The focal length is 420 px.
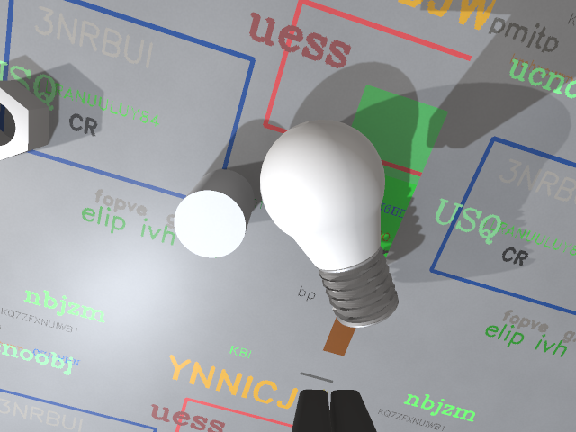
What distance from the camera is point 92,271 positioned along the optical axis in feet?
0.61

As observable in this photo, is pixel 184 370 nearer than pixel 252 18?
No

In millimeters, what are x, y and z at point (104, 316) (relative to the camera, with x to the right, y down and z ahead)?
(-84, 46, 194)

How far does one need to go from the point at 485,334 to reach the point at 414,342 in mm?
32

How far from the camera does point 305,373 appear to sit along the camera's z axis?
0.662ft

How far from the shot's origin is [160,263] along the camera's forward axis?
184mm

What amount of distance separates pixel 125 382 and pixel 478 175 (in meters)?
0.19

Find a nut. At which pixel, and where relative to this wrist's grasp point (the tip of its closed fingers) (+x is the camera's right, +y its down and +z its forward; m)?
(25,119), offset (-0.104, -0.080, 0.049)

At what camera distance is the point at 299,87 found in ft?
0.52

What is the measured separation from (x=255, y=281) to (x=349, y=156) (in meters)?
0.08

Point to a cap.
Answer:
(215,214)

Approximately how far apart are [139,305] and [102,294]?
0.02m

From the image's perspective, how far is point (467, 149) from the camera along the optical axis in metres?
0.17

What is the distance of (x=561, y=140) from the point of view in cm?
16.3

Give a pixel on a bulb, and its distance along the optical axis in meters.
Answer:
[334, 213], 0.130 meters

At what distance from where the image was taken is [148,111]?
16.3 cm

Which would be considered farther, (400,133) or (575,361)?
(575,361)

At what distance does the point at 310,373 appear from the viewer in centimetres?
20.2

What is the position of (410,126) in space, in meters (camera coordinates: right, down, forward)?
(0.047, -0.035, 0.163)

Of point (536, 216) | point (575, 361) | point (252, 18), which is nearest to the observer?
point (252, 18)
